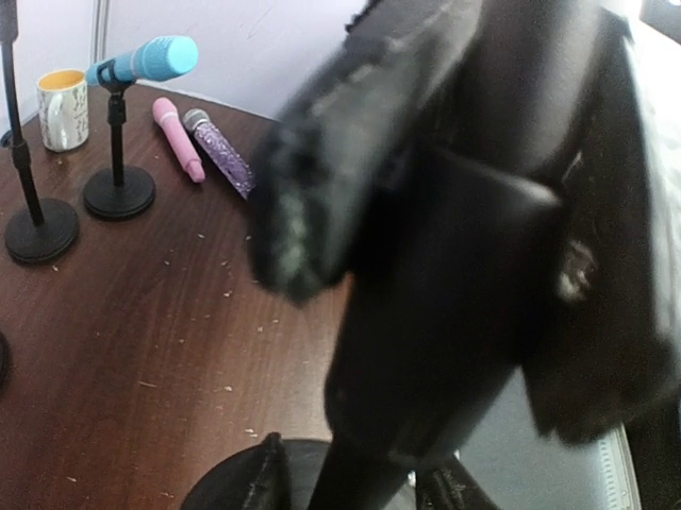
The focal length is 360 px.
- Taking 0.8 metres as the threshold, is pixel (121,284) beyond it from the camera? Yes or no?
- no
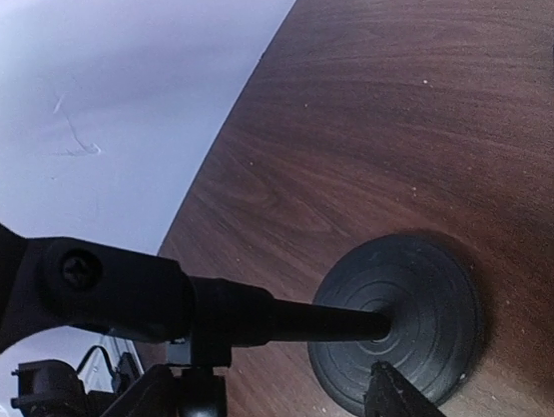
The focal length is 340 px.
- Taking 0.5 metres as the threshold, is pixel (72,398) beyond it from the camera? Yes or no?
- no
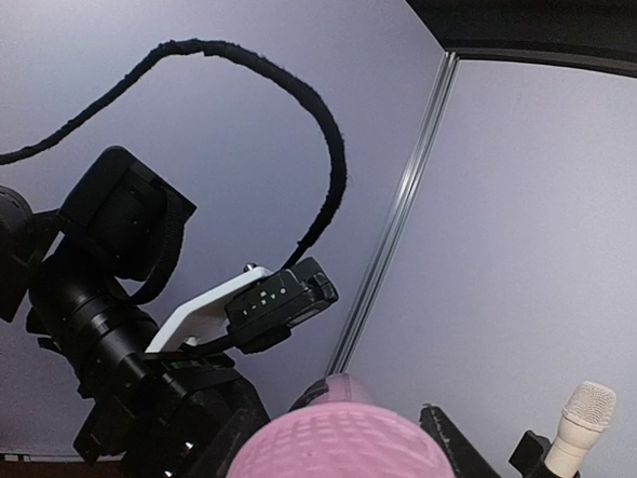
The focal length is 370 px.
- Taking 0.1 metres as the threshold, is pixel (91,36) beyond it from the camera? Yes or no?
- yes
